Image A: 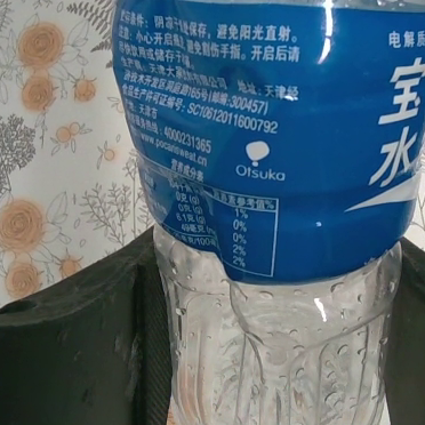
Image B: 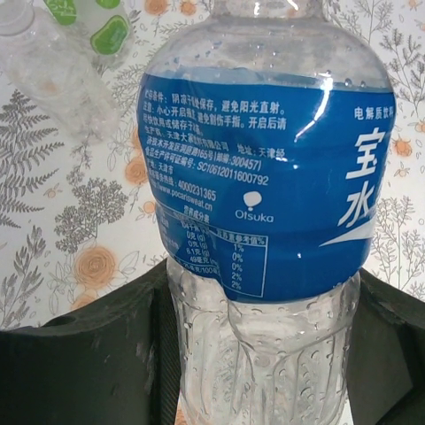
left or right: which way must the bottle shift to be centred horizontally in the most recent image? right
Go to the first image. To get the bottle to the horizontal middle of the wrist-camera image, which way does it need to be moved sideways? left
